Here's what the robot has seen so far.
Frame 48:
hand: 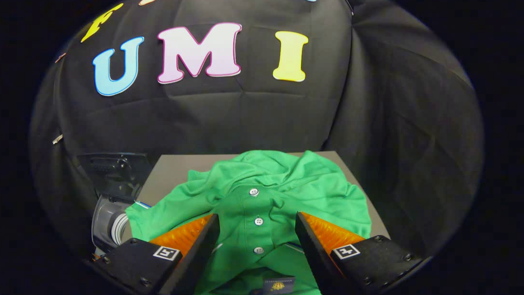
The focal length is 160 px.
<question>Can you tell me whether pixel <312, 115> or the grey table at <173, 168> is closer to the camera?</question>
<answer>The grey table at <173, 168></answer>
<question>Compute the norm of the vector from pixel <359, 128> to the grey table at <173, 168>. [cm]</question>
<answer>Approximately 73.0 cm</answer>
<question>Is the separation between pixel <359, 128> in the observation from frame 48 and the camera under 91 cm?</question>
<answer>Yes</answer>
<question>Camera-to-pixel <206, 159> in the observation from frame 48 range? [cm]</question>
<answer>Approximately 28.8 cm</answer>
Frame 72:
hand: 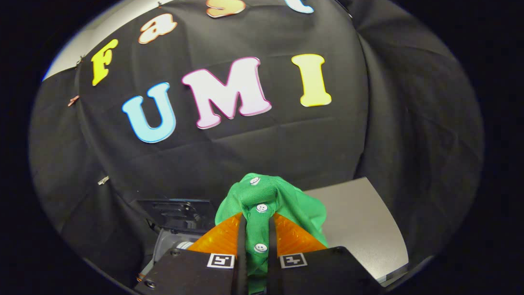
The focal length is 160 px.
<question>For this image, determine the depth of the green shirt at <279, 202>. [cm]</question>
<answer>Approximately 13.9 cm</answer>
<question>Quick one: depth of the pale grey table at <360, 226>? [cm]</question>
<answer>Approximately 23.3 cm</answer>
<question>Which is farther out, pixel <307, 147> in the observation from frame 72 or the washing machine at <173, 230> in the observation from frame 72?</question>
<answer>Pixel <307, 147> in the observation from frame 72</answer>
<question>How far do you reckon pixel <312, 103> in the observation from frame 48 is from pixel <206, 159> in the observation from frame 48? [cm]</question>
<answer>Approximately 62.7 cm</answer>
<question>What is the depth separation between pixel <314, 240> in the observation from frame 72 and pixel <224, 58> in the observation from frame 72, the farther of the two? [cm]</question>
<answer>Approximately 50.1 cm</answer>
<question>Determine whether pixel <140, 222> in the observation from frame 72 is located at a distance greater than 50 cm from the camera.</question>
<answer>Yes</answer>
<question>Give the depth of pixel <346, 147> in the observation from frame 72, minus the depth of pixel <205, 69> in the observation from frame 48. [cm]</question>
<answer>26.2 cm</answer>
